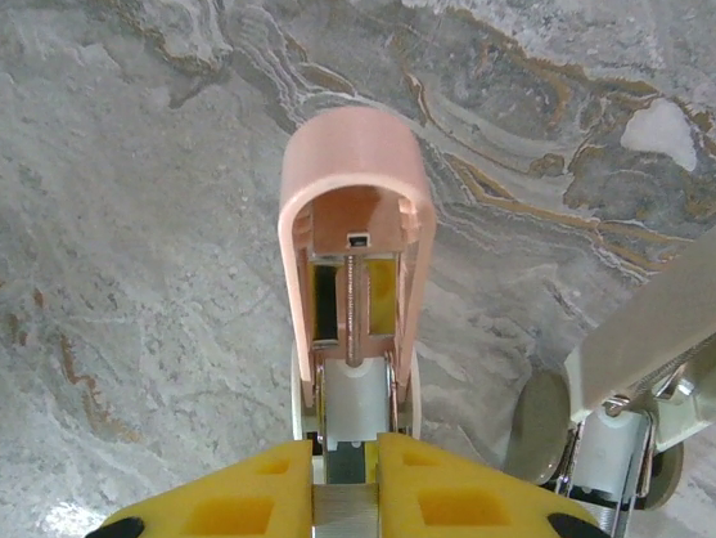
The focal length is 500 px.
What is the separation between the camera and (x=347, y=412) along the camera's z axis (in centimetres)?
10.5

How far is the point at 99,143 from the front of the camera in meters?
0.13

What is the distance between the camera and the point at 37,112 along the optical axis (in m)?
0.13

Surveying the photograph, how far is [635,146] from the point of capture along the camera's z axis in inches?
5.54

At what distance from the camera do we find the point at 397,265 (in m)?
0.09

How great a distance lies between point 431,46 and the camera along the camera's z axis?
0.464 feet

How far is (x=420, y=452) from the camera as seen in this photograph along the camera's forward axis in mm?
83

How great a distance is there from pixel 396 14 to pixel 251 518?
0.13 metres

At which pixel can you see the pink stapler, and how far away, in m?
[358, 170], 0.065 m

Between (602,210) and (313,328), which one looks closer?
(313,328)

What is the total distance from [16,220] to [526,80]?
0.14 metres

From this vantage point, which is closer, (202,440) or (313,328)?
(313,328)

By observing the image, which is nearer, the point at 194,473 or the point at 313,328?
the point at 313,328

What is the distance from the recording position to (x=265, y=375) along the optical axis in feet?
0.42

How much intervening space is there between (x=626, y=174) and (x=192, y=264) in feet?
0.39

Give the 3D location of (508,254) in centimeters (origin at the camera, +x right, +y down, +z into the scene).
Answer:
(4.0, -0.4, 13.5)

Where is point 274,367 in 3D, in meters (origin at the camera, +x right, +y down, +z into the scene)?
(-0.022, 0.025, 0.128)

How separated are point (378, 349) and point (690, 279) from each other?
55 mm
